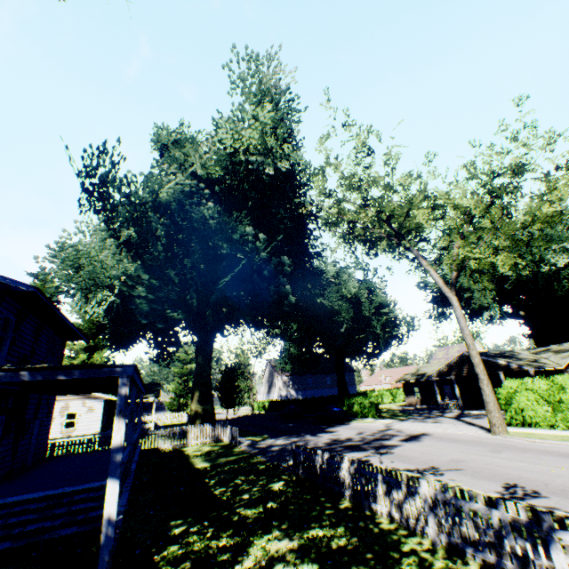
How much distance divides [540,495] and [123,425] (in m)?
12.0

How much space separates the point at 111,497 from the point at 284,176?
19.7m

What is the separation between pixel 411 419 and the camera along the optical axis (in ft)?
92.2

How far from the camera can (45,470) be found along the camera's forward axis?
43.8 ft

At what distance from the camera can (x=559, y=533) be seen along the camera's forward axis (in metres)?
4.53

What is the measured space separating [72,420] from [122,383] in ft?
95.3

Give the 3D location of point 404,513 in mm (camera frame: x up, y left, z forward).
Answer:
(-5878, -3093, 7305)

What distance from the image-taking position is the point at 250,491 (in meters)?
11.2

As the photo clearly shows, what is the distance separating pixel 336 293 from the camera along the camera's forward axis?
47.6 metres

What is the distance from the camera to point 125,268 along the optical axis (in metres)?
24.1

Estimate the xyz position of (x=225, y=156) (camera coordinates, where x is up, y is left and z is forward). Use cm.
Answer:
(866, 398, 1917)

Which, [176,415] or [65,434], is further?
[176,415]

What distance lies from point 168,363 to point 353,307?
31083mm

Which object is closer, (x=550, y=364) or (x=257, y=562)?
(x=257, y=562)

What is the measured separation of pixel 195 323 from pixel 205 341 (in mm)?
7884

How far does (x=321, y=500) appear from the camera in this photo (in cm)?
968

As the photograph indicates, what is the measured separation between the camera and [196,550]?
699 centimetres

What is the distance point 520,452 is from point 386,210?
50.6 feet

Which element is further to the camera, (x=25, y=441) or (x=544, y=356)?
(x=544, y=356)

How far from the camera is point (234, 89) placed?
73.2 ft

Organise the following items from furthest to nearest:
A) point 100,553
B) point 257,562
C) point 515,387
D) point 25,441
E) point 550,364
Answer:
point 550,364
point 515,387
point 25,441
point 257,562
point 100,553

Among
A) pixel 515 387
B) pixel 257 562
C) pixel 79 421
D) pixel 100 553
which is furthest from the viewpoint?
pixel 79 421

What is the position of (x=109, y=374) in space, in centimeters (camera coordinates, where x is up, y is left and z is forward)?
(-222, 430, 701)
